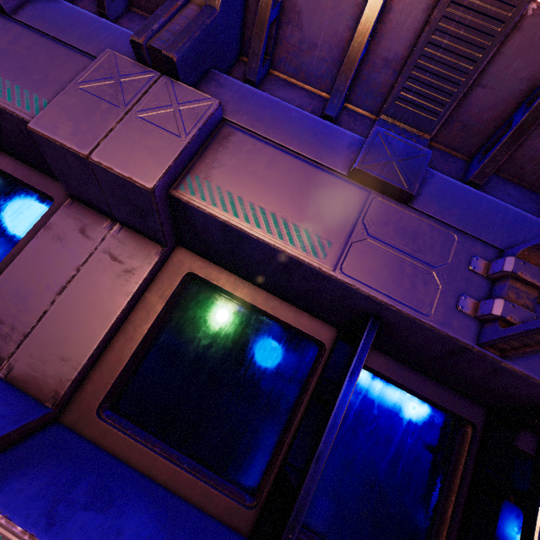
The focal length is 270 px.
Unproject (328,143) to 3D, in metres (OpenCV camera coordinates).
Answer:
(0.39, -0.86, 1.82)

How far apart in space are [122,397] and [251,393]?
3.03ft

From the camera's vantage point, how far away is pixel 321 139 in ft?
5.98

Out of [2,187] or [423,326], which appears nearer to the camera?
[423,326]

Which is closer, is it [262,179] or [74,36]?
[262,179]

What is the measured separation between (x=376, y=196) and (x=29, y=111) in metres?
2.33

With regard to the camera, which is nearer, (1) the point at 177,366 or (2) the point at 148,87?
(2) the point at 148,87

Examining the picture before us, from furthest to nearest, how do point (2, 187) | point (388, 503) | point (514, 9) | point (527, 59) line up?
1. point (2, 187)
2. point (388, 503)
3. point (527, 59)
4. point (514, 9)

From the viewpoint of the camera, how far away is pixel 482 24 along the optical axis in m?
1.50

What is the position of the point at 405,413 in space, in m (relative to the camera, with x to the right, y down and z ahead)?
(1.02, 1.08, 2.03)

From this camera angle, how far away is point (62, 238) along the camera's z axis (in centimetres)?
196

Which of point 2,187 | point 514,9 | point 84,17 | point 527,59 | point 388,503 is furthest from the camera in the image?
point 2,187

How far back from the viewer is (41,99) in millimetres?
1804

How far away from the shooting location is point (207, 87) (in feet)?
6.22

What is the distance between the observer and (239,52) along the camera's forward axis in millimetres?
2176

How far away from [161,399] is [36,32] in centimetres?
283

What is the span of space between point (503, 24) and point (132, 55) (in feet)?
7.61

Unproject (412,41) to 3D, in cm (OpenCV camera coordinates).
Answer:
(91, -146, 173)

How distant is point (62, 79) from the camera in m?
1.86

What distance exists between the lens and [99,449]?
169 cm

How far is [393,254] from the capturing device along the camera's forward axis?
1625 mm

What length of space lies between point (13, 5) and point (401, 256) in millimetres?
3275

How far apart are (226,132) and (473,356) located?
2046 mm
